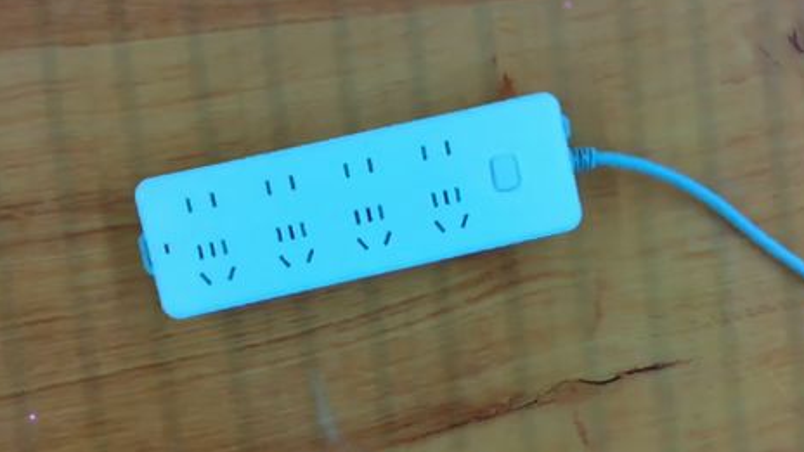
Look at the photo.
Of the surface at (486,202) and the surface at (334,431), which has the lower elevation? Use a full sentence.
The one that's lower is the surface at (334,431).
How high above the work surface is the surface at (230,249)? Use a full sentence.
Relative to the work surface, the height of the surface at (230,249) is 3 cm.
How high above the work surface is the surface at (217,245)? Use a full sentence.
Relative to the work surface, the height of the surface at (217,245) is 3 cm.
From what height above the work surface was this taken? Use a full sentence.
The camera is 43 cm above the work surface.
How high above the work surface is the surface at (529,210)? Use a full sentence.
Measured up from the work surface, the surface at (529,210) is at 3 cm.
